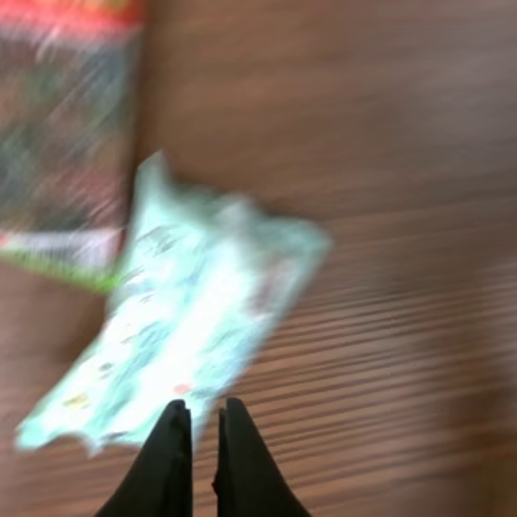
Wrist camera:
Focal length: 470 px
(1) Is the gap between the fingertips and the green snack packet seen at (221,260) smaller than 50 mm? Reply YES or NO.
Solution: NO
